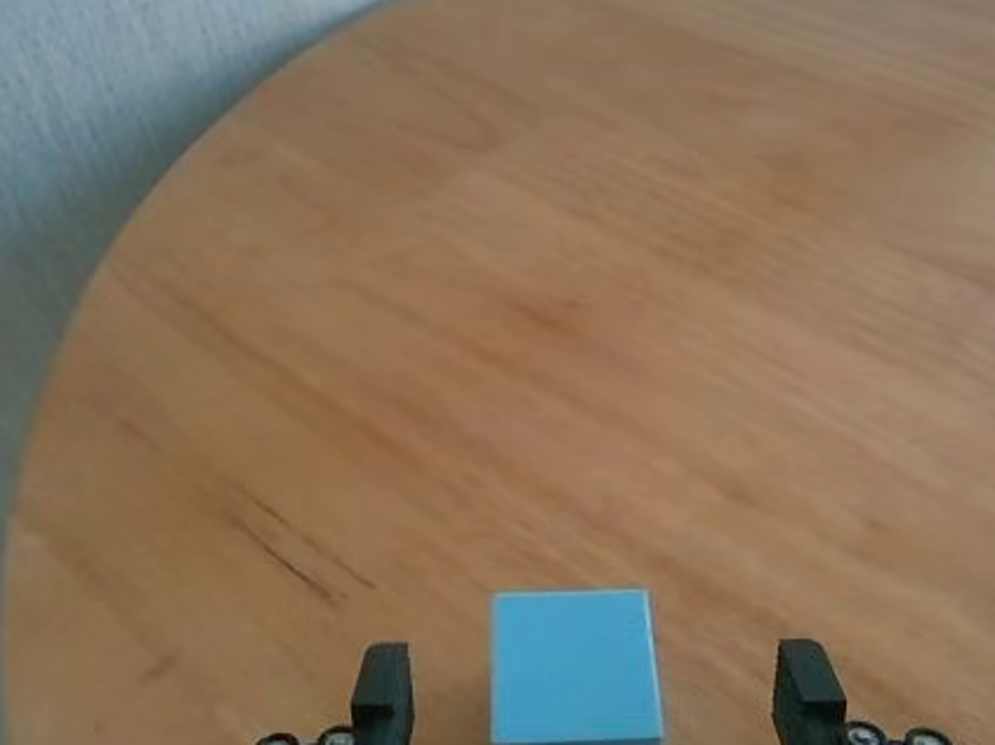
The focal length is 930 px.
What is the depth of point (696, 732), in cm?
19.1
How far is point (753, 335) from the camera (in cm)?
26.4
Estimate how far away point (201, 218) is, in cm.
31.1
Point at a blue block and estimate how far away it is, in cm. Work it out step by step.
Position in the image: (576, 701)
Edge pixels: (491, 694), (659, 694)
Apparent size = 659 - 491 = 168 px
Real size ≈ 3.0 cm
Depth = focal length * real size / apparent size = 930 * 3.0 / 168 = 16.6 cm
